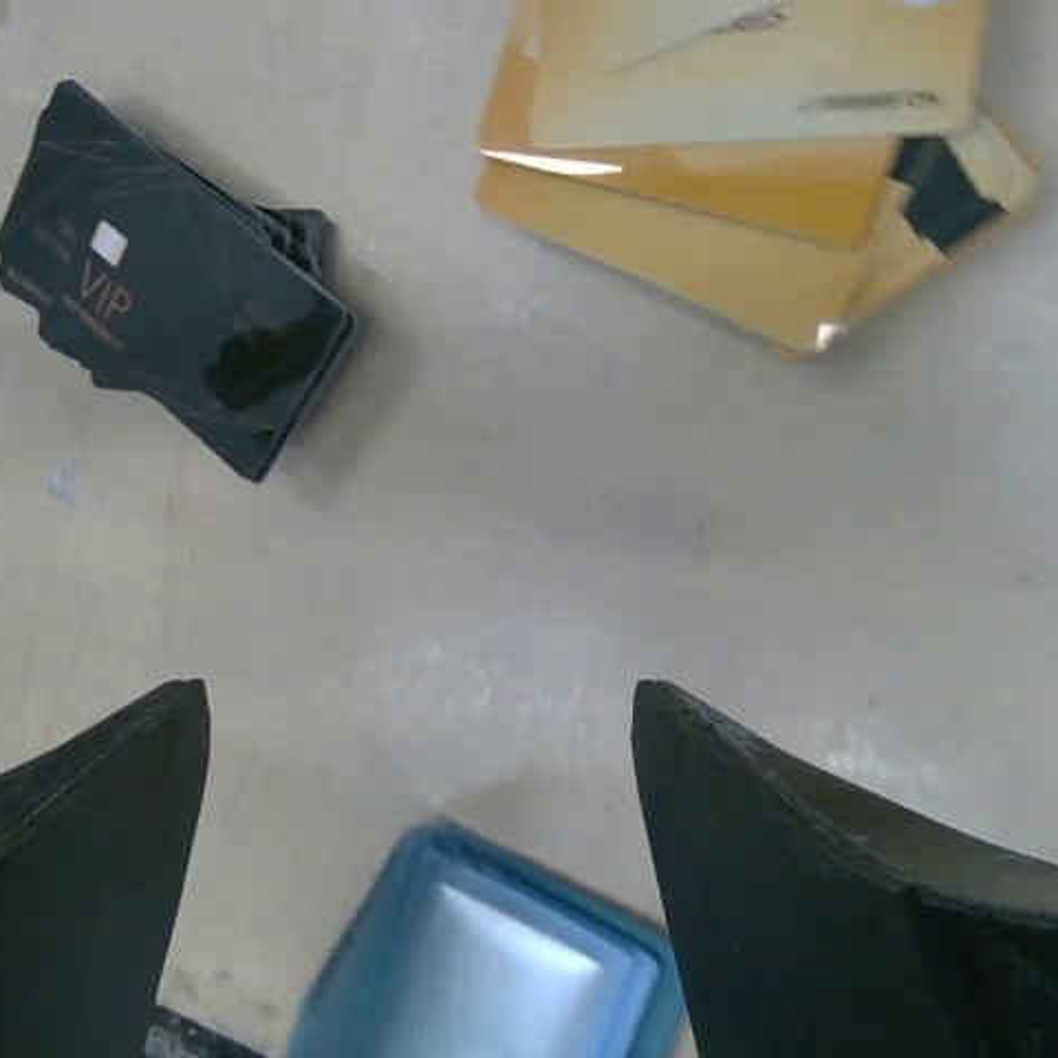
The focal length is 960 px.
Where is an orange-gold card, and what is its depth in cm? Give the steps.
Position in the image: (860, 67)
Edge pixels: (538, 74), (977, 74)
Size in the image = 977 − 538 = 439 px
Real size ≈ 8.5 cm
Distance from the camera = focal length × real size ÷ size in the image = 960 × 8.5 ÷ 439 = 18.6 cm
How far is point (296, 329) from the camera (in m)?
0.243
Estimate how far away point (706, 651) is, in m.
0.234
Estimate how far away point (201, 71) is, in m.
0.271
